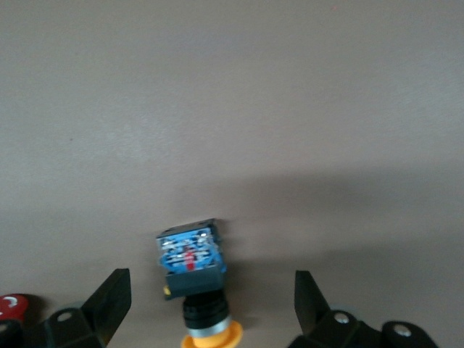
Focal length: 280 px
To bring the tool in line with the red cap located at (13, 304), nudge it left.
From the viewpoint of this photo, the red cap located at (13, 304) is 19.2 cm away.
In the tool frame, the up-or-down offset from the tool line to the red cap located at (13, 304) is 3.3 cm down.
